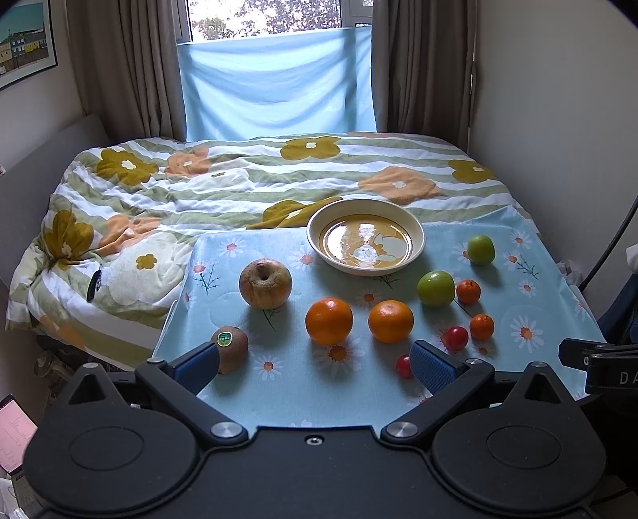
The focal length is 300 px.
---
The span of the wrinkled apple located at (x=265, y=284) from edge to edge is 7.2 cm.
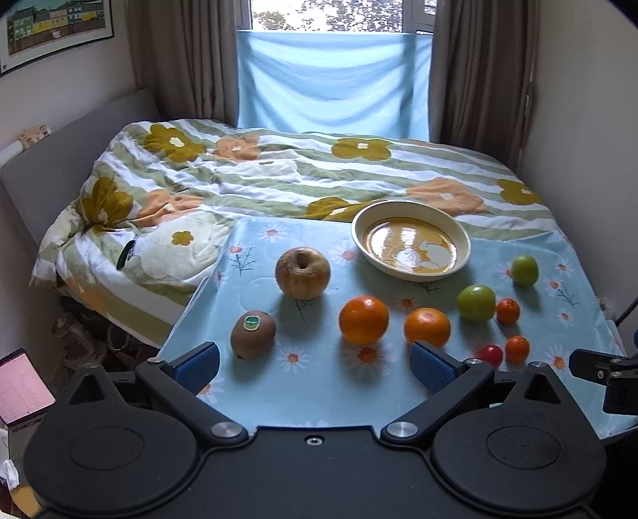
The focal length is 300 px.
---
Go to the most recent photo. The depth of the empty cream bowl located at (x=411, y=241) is 48.7 cm.
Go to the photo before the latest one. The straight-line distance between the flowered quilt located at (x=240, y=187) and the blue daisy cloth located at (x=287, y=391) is 89.1 cm.
